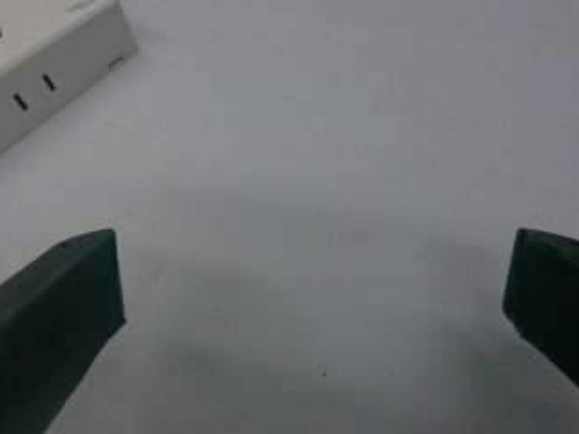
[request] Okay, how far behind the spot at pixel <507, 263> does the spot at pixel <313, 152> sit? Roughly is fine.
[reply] About 2 centimetres
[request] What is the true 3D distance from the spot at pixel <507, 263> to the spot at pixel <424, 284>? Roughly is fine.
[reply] About 3 centimetres
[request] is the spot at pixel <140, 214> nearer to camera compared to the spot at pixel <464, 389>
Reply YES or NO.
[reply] NO
